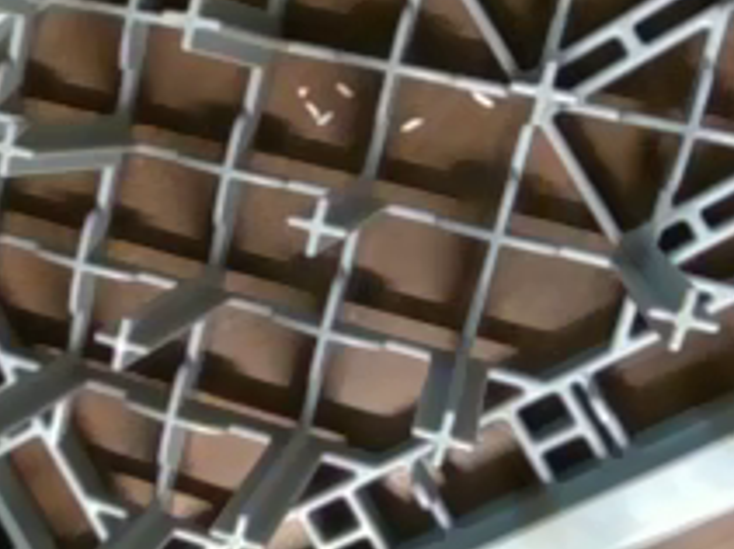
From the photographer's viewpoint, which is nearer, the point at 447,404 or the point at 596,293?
the point at 447,404

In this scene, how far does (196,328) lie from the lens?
1.090 feet

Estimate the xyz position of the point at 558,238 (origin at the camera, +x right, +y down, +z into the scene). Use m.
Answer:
(0.050, -0.010, 0.327)

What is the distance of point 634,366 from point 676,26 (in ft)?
0.299

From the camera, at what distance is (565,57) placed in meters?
0.311

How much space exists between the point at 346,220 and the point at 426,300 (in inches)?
2.06

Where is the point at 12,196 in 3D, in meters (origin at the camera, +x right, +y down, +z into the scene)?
(-0.113, -0.025, 0.348)

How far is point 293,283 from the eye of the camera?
13.48 inches

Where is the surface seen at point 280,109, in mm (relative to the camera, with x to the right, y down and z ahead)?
(-27, -49, 338)

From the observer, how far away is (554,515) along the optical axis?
318 millimetres

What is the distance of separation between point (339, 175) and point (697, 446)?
0.119 m

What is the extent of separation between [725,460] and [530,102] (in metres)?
0.104

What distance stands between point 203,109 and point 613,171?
116 millimetres

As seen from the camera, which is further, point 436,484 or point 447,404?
point 436,484

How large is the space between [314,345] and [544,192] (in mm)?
78

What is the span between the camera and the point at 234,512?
265 millimetres

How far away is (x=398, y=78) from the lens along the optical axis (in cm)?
32.9

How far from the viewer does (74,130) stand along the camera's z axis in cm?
29.1

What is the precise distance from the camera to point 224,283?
34.2 centimetres

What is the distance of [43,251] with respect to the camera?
32.9cm
